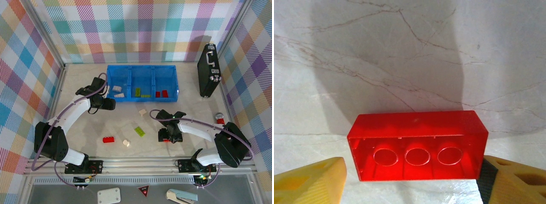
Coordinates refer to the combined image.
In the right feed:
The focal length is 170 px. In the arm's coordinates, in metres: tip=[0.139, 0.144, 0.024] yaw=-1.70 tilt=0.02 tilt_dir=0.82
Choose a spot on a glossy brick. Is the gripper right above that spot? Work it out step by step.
Glossy brick: at (418, 145)
Going straight down, the gripper lands at: (410, 165)
Offset right in the image ≈ 0.004 m
Offset up in the image ≈ 0.019 m
Image right, in the arm's axes = (cos(yaw), sin(yaw)) = (cos(-1.70), sin(-1.70)) = (-0.129, -0.992)
Image up, in the arm's axes = (-sin(yaw), cos(yaw)) = (0.992, -0.129)
Move = offset right * image right + offset up * image up = 0.004 * (-0.129, -0.992) + 0.019 * (0.992, -0.129) = (0.018, -0.006) m
Goal = tip + move = (0.139, 0.144) + (0.018, -0.006) = (0.157, 0.138) m
Distance to move = sqrt(0.018^2 + (-0.006)^2) = 0.019 m
Lined up (within 0.02 m)? 0.019 < 0.02, so yes
